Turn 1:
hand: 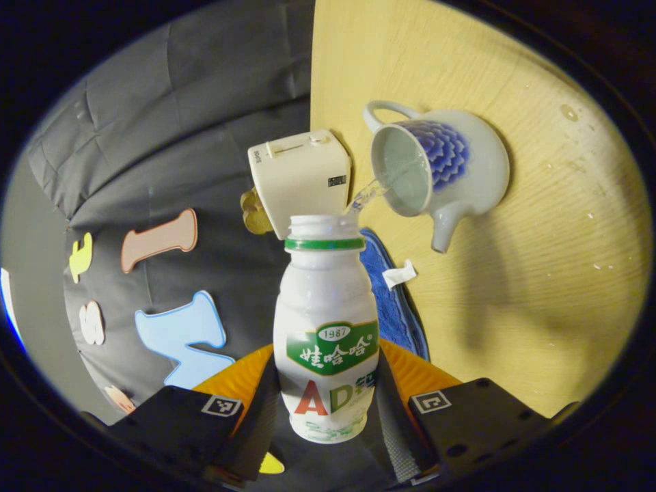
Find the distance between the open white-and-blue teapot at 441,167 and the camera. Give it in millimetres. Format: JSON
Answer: {"value_mm": 89}
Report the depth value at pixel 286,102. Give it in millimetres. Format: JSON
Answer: {"value_mm": 519}
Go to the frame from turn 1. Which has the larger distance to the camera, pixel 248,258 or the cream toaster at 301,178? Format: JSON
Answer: {"value": "pixel 248,258"}
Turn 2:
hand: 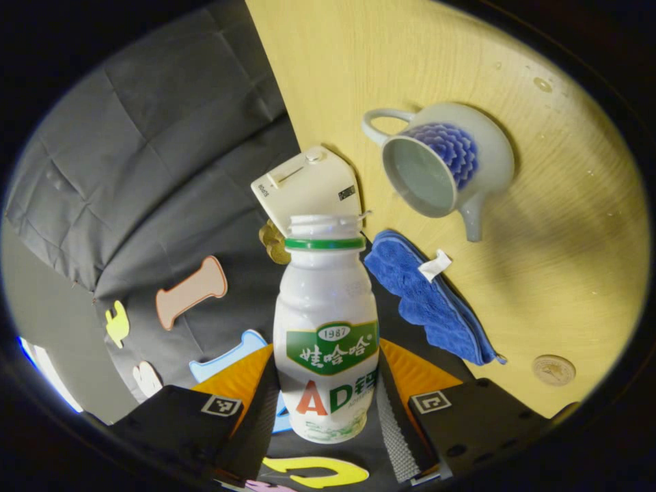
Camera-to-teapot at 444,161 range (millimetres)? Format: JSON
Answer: {"value_mm": 91}
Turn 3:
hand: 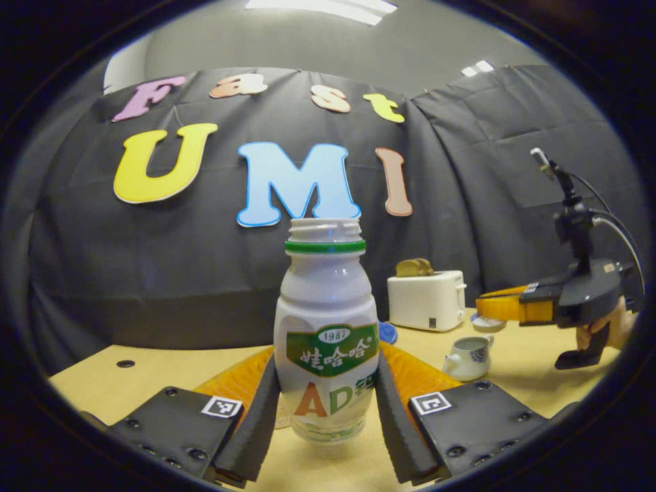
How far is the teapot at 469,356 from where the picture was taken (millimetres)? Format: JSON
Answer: {"value_mm": 238}
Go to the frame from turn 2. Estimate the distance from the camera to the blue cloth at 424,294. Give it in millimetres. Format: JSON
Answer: {"value_mm": 326}
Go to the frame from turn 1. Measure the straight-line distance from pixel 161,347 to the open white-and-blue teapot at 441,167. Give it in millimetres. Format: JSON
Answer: {"value_mm": 707}
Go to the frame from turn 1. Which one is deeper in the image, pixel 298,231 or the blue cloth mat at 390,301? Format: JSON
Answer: {"value": "blue cloth mat at 390,301"}
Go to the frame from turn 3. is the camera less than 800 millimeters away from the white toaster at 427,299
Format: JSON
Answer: {"value": true}
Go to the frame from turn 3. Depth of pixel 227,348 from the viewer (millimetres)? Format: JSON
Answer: {"value_mm": 503}
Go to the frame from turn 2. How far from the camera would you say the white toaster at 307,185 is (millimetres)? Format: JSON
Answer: {"value_mm": 335}
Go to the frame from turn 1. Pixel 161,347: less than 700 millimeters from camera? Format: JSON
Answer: {"value": true}
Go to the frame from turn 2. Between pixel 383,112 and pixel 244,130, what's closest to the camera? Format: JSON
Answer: {"value": "pixel 383,112"}
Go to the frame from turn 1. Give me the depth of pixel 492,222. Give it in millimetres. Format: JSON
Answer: {"value_mm": 131}
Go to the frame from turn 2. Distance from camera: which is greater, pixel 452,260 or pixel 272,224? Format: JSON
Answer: {"value": "pixel 272,224"}
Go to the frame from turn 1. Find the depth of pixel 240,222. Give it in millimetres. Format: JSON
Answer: {"value_mm": 542}
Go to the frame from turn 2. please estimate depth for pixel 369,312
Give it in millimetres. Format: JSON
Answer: {"value_mm": 100}
